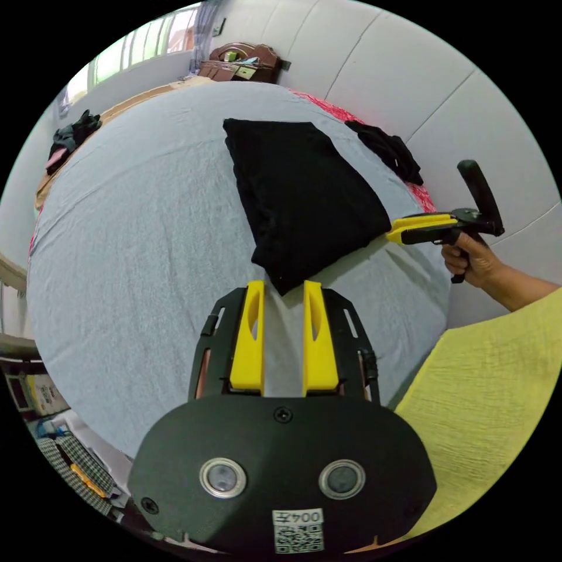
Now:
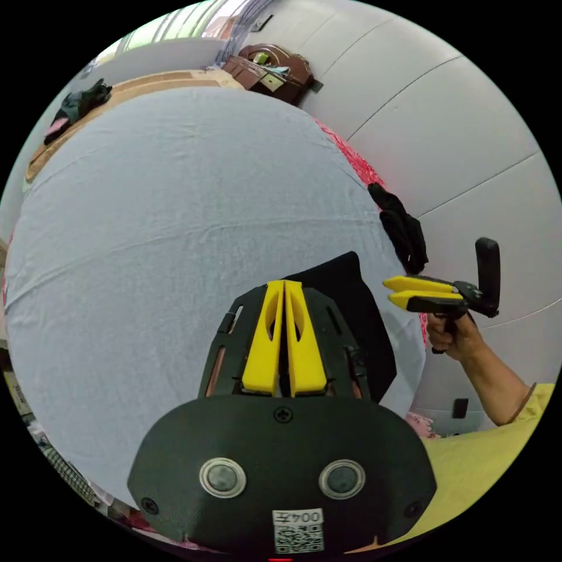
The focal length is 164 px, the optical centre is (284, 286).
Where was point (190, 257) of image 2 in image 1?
[190, 155]
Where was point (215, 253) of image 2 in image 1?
[207, 150]
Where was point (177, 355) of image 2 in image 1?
[172, 201]
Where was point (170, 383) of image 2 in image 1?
[161, 221]
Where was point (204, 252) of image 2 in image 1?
[200, 151]
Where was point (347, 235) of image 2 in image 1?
hidden
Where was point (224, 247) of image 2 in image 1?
[214, 147]
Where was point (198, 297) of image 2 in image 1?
[194, 170]
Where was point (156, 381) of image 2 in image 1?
[150, 222]
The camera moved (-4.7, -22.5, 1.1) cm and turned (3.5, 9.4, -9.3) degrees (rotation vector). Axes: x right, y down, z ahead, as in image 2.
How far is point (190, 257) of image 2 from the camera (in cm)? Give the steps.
In image 1: (190, 155)
Lens distortion: too large to triangulate
Depth by eye ~ 19.6 cm
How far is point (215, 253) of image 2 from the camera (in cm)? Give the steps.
In image 1: (207, 150)
Lens distortion: too large to triangulate
Depth by eye ~ 21.3 cm
